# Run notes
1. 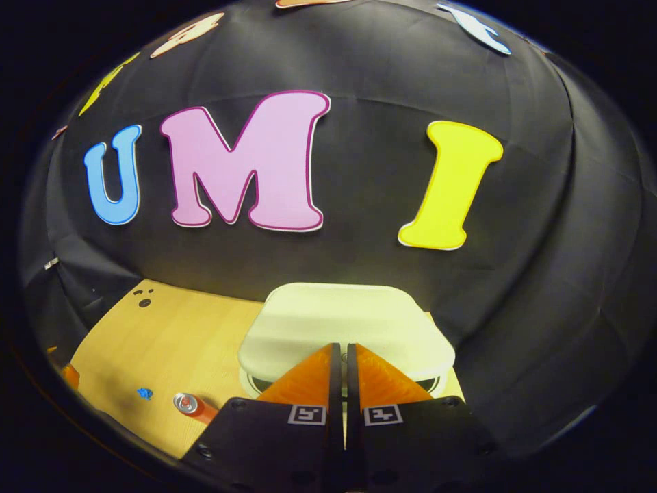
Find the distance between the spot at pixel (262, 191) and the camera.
15.2 inches.
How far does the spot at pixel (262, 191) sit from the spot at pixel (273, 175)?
1.6 inches.
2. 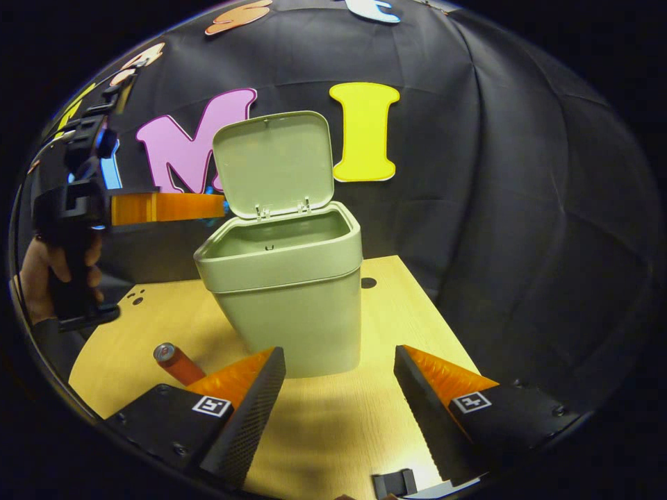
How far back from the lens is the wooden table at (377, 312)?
19.2 inches.
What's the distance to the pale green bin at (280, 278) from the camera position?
8.9 inches.
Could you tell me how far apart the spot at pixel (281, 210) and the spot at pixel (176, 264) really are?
21.1 inches.
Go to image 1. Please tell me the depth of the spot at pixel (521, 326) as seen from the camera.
15.9 inches.
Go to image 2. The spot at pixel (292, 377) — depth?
12.9 inches.
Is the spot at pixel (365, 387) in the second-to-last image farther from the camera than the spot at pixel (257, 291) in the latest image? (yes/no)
No.
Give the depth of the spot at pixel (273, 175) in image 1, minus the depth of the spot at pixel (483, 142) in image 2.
-3.4 inches.
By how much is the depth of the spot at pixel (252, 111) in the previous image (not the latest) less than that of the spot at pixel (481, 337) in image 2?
11.7 inches.
